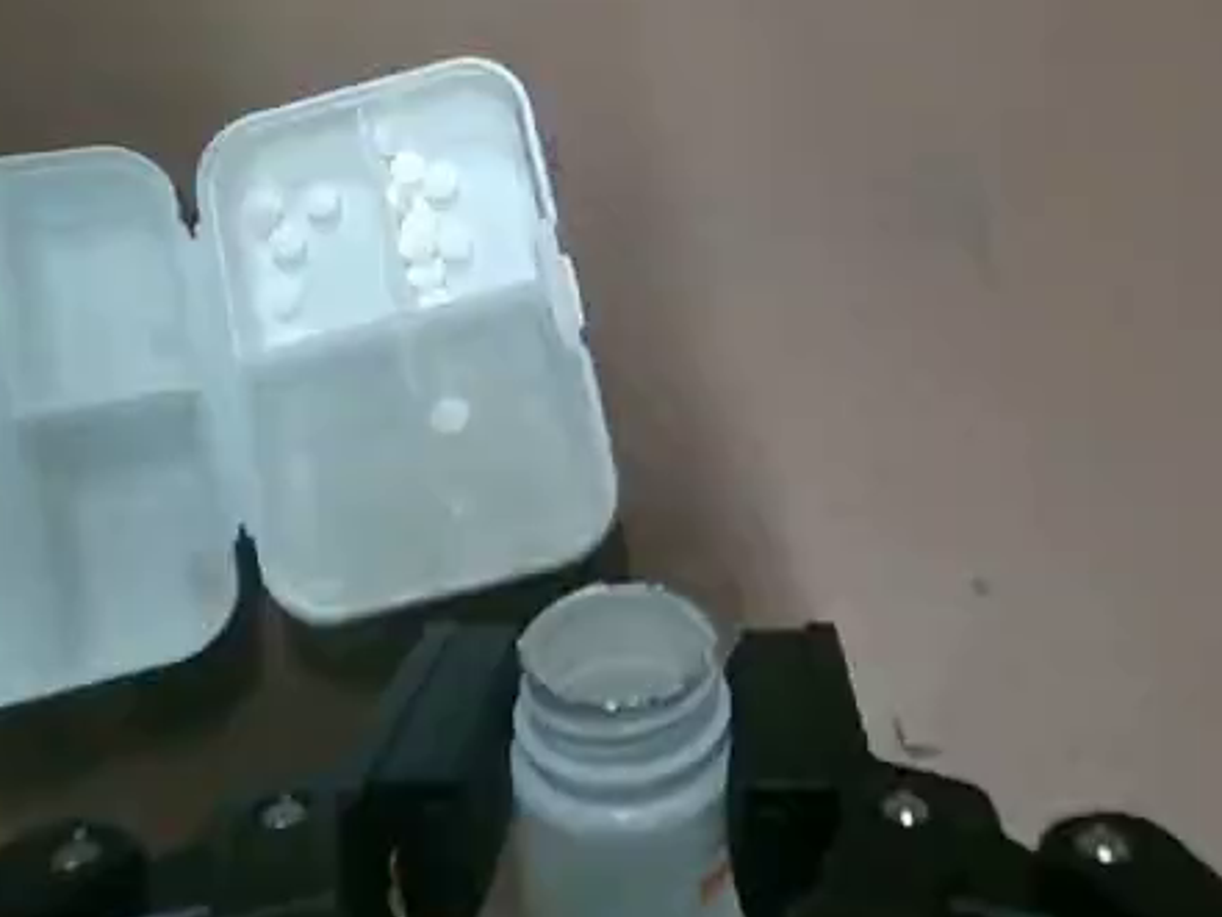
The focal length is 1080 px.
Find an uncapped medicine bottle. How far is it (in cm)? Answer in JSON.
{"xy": [619, 699], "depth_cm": 12.0}
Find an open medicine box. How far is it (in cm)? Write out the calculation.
Pixel: (400, 500)
Edges: (129, 150), (220, 629)
Span in pixels = √((220 − 129)² + (629 − 150)²) = 488 px
True span ≈ 10.3 cm
Distance from the camera = focal length × true span ÷ span in pixels = 1080 × 10.3 ÷ 488 = 22.8 cm
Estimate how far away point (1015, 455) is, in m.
0.246
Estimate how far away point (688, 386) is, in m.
0.244
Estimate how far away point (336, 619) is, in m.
0.213
